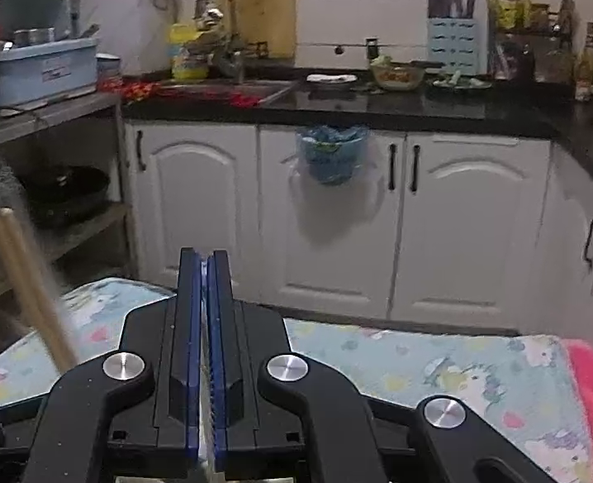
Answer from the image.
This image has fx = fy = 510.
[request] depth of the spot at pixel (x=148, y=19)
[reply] Somewhere near 166.7 centimetres.
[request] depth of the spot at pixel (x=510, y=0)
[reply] Somewhere near 148.3 centimetres.
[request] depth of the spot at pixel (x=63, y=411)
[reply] Somewhere near 6.9 centimetres.
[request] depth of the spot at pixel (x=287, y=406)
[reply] Somewhere near 8.2 centimetres.
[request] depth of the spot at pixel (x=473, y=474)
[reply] Somewhere near 6.5 centimetres.
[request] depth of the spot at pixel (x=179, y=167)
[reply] Somewhere near 148.5 centimetres.
